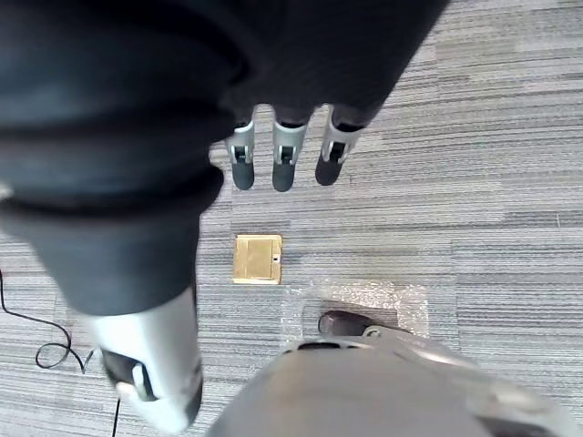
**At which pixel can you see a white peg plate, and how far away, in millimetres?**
I can't spot any white peg plate.

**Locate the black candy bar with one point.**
The camera can't see the black candy bar from here.

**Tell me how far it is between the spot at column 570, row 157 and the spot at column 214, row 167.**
Roughly 783 millimetres.

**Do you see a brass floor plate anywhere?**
Yep

